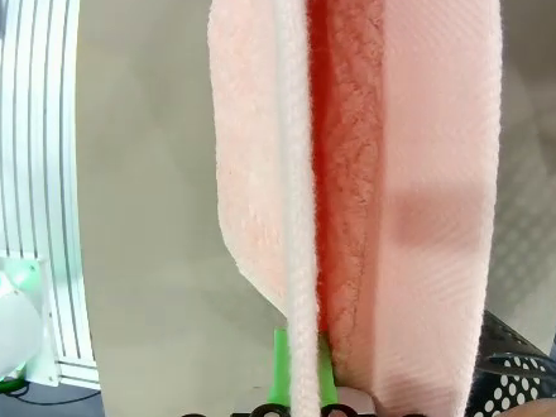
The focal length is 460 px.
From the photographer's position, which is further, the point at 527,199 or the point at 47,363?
the point at 47,363

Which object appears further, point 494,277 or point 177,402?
point 177,402

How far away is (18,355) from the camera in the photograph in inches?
24.93

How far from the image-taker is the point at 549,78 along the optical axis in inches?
17.13

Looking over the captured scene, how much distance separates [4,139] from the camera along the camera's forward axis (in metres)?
0.634

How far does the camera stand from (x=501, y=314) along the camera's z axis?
49.5cm

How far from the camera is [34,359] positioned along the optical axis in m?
0.703

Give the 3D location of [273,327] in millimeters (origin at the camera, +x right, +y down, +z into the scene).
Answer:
(-5, 137, 513)

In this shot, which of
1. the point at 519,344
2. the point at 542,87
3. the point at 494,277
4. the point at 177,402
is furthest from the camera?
the point at 177,402

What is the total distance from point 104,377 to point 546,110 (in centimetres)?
63.5

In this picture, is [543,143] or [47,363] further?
[47,363]

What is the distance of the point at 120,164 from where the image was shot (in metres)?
0.485

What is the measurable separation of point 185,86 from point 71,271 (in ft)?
1.259

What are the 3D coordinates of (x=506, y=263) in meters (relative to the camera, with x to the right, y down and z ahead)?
(0.264, 0.061, 0.482)

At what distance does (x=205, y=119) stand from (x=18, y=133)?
1.207 feet

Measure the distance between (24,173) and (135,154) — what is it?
0.291m

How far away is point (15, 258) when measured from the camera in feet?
2.203

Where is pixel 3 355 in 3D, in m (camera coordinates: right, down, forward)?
(-0.424, 0.219, 0.587)

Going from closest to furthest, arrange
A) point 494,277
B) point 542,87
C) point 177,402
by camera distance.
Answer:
point 542,87, point 494,277, point 177,402

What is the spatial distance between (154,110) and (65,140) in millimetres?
244

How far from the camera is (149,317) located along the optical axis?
1.712 feet

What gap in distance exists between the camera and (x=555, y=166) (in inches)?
17.92

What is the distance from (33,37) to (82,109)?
9.92 inches
